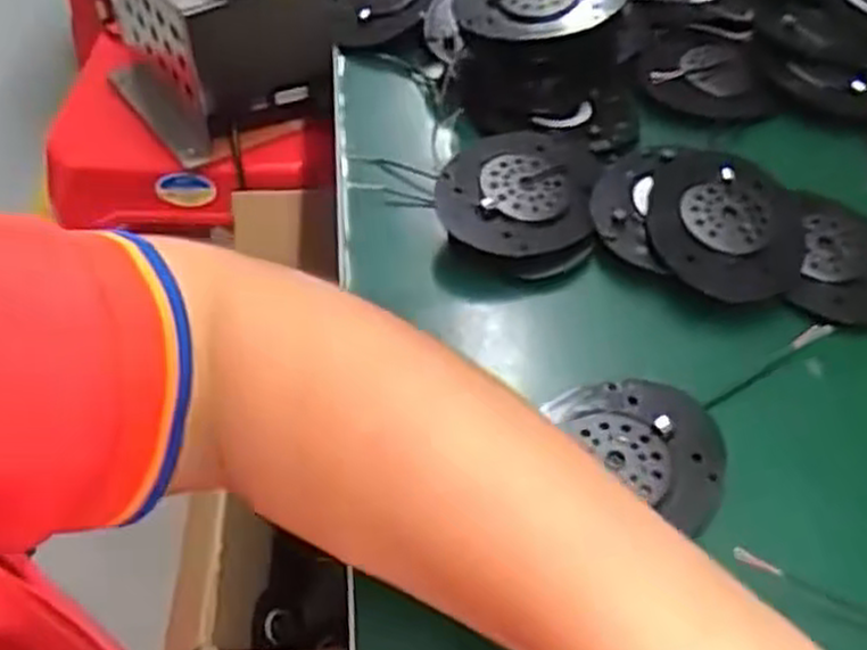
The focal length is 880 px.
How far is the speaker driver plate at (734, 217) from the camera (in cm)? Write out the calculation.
Edge pixels: (646, 228), (802, 228)
Real size ~ 6.9 cm
Size in pixels = 802 - 646 = 156 px
Distance from the camera = focal length * real size / size in pixels = 880 * 6.9 / 156 = 38.9 cm
